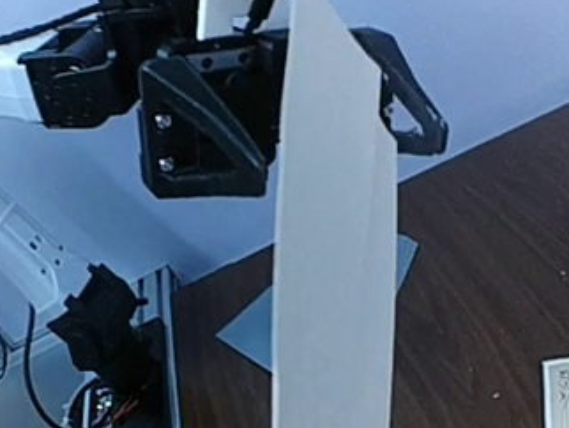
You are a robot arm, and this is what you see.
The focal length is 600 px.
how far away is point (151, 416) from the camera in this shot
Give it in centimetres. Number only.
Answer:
59
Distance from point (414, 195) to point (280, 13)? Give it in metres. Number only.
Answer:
0.48
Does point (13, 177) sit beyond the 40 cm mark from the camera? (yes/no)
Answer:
yes
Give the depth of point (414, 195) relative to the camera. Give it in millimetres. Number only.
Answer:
737
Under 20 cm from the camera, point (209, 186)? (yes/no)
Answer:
no
